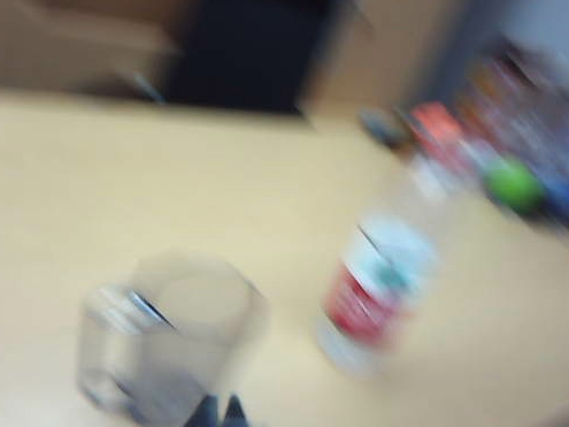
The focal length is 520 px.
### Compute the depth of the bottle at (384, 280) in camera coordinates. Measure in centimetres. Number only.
44.1

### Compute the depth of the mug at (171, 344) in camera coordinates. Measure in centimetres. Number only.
31.6

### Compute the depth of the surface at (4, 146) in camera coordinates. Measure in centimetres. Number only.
66.1

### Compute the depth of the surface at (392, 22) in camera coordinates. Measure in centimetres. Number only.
191.3

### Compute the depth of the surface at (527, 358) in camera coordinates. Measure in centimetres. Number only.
57.0

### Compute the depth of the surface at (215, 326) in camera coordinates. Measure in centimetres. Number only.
37.4

